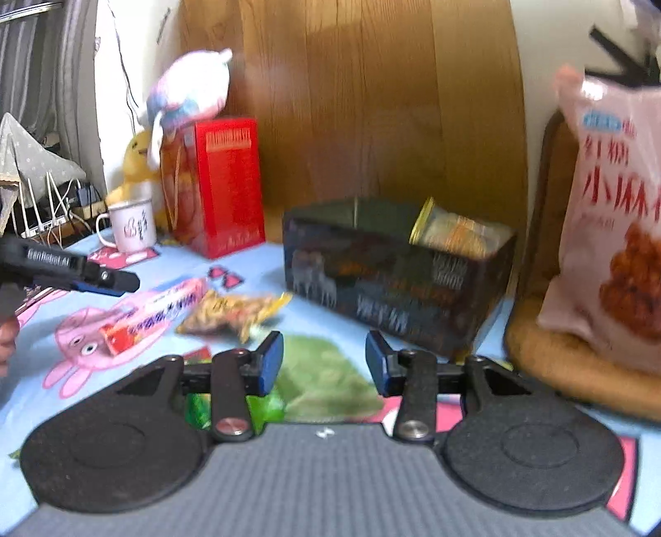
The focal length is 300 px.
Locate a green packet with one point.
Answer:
[322,380]

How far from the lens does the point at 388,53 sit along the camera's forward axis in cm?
28.3

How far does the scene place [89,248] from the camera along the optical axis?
507 millimetres

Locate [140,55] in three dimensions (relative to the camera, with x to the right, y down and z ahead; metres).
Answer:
(-0.532, -0.615, 0.627)

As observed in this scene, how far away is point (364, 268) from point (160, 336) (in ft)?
0.63

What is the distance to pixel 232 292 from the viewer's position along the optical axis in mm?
325

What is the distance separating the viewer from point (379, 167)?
14.08 inches

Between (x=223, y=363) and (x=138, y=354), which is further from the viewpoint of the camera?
(x=138, y=354)

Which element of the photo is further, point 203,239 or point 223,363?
point 203,239

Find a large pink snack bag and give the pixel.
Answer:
(611, 215)

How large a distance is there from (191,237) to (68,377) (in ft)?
1.00

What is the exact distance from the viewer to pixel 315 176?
1.389ft

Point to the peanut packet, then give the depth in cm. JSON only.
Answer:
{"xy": [231, 310], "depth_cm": 24.6}

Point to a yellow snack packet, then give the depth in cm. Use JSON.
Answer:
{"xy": [454, 231], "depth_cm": 28.2}

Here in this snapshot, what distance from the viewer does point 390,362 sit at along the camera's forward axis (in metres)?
0.10

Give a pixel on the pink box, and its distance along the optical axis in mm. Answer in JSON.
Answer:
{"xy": [157, 310], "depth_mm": 260}

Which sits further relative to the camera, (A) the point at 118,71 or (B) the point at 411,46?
(A) the point at 118,71

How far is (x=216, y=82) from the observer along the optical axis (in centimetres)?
40.9

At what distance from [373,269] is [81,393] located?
0.26 metres

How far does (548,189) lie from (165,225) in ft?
2.05

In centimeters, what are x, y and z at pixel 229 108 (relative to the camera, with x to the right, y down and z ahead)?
(-16.5, -27.9, 48.3)

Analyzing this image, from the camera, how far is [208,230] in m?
0.41

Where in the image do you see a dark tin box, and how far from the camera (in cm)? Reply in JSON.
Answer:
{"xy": [396, 273], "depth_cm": 22.5}
